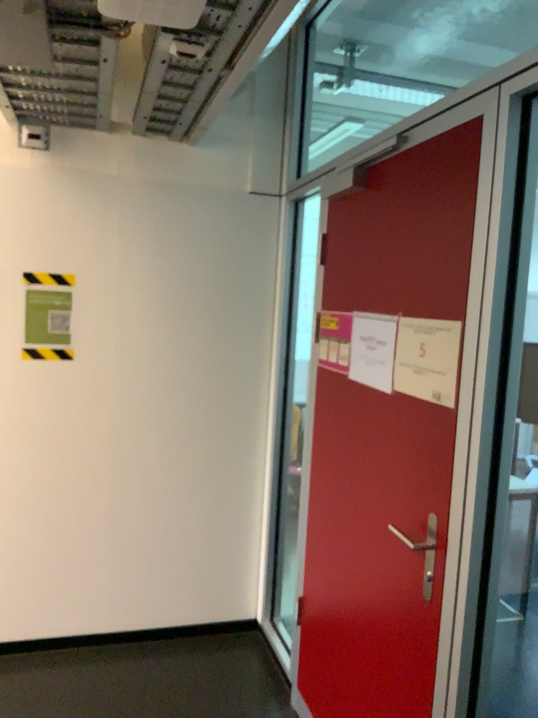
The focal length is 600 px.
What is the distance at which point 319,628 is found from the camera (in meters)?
2.23

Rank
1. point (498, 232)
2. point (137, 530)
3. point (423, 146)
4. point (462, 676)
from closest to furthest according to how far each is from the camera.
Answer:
point (498, 232) < point (462, 676) < point (423, 146) < point (137, 530)

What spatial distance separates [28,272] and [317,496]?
152 cm

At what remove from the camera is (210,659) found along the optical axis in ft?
9.04

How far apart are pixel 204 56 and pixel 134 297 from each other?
4.01ft

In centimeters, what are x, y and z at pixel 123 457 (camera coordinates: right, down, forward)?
(-66, 48, 276)

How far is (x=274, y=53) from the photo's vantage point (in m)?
2.70

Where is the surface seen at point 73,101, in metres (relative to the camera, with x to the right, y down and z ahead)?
(-0.68, -0.87, 2.11)

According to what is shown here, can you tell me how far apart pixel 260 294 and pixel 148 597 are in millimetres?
1529

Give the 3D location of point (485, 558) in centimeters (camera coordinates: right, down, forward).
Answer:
(51, 48, 141)

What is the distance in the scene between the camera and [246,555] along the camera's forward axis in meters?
2.98

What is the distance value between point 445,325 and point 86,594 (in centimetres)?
215

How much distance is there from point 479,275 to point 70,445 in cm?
199

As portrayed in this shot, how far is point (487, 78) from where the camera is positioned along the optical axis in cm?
135

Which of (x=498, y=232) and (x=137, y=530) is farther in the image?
(x=137, y=530)

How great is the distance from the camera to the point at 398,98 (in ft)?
12.2

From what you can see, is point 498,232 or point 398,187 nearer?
point 498,232

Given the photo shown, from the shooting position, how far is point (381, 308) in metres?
1.83

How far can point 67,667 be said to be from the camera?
8.63ft

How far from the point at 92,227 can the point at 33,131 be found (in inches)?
17.4

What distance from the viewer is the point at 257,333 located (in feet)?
9.50

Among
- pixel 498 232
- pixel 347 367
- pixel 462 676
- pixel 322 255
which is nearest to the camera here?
pixel 498 232

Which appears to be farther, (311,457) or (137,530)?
(137,530)
